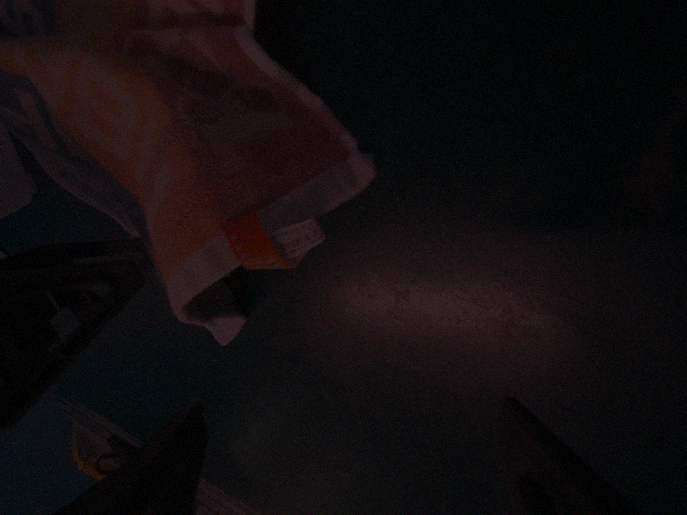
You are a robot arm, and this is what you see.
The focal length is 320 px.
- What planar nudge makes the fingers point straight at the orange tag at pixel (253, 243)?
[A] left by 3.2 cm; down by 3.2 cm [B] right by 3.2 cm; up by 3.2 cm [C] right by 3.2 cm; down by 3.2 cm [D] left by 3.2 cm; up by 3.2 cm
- D
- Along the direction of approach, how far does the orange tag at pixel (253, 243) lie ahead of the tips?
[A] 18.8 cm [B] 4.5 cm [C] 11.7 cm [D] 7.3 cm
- B
